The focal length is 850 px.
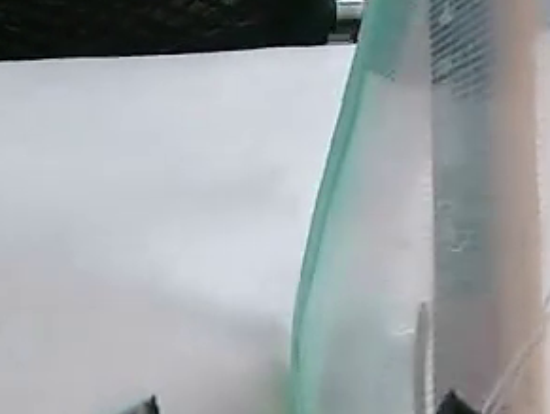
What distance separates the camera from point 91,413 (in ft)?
0.908

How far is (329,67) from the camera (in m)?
0.437

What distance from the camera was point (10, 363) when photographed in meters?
0.292

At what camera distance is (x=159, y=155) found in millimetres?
381

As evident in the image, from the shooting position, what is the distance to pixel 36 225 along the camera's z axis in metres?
0.346

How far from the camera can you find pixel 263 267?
0.329m

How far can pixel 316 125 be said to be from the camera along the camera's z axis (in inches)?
15.74

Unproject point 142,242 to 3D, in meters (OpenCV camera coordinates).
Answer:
(-0.053, 0.014, 0.339)

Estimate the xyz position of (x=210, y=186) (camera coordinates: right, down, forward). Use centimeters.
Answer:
(-2.8, -0.9, 36.6)

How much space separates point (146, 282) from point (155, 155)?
0.258ft

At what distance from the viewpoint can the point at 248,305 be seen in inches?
12.39

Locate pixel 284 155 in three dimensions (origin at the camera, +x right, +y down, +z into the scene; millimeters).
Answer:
(4, -23, 383)

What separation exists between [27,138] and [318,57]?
154 mm

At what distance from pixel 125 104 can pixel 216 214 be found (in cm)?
9.2

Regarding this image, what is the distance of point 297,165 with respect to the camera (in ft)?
1.240
